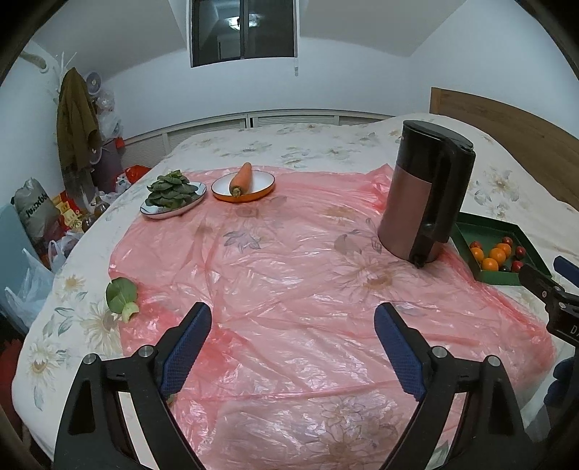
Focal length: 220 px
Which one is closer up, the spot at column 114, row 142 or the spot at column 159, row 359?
the spot at column 159, row 359
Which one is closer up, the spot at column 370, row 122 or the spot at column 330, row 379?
the spot at column 330, row 379
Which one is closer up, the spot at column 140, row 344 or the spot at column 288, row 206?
the spot at column 140, row 344
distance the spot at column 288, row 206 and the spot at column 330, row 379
376 mm
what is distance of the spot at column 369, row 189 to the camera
511 mm
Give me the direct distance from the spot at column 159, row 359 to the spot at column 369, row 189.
539 mm
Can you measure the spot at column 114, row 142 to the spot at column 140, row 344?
2208 mm
